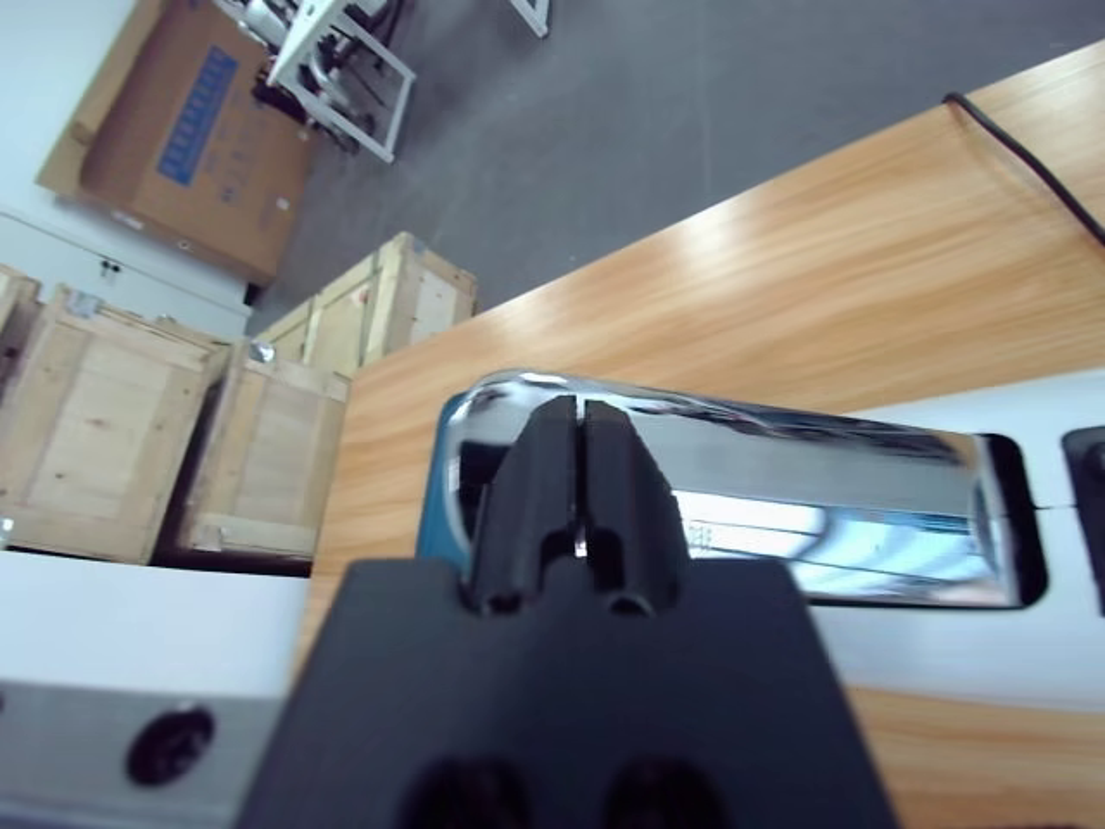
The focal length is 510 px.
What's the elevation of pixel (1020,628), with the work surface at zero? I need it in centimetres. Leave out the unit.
21.7
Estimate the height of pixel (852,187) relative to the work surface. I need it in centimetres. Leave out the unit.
0.0
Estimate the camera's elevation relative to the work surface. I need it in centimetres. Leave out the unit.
40.9
